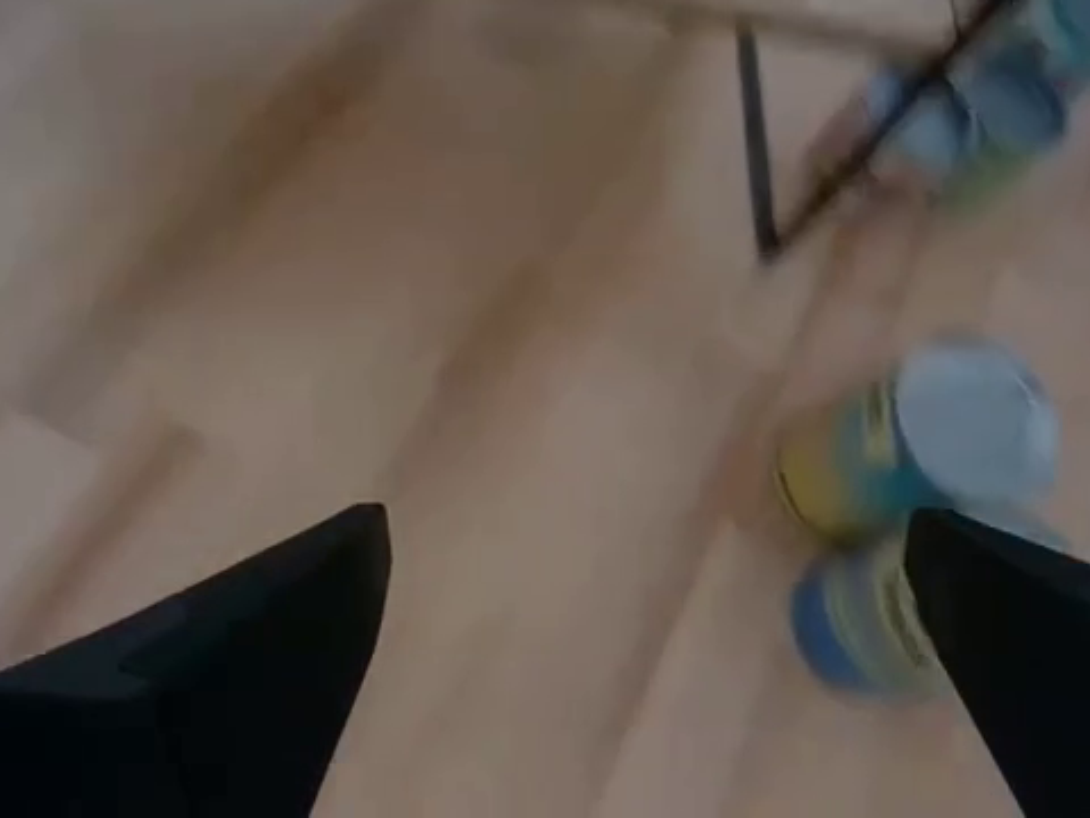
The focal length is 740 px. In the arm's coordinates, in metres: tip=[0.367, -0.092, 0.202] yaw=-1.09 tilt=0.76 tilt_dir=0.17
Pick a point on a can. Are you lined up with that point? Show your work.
Can: pixel (941, 441)
Spot straight below the gripper: (482, 641)
Error right in the picture: about 0.147 m
Error up in the picture: about 0.064 m
Picture right, in the arm's axes = (cos(yaw), sin(yaw)) = (cos(-1.09), sin(-1.09)) = (0.462, -0.887)
Picture up, in the arm's axes = (-sin(yaw), cos(yaw)) = (0.887, 0.462)
Move = error right * picture right + error up * picture up = 0.147 * (0.462, -0.887) + 0.064 * (0.887, 0.462) = (0.125, -0.101) m
Target = tip + move = (0.367, -0.092) + (0.125, -0.101) = (0.492, -0.193) m
Distance to move = sqrt(0.125^2 + (-0.101)^2) = 0.161 m
Lined up (within 0.02 m)? 0.161 >= 0.02, so no
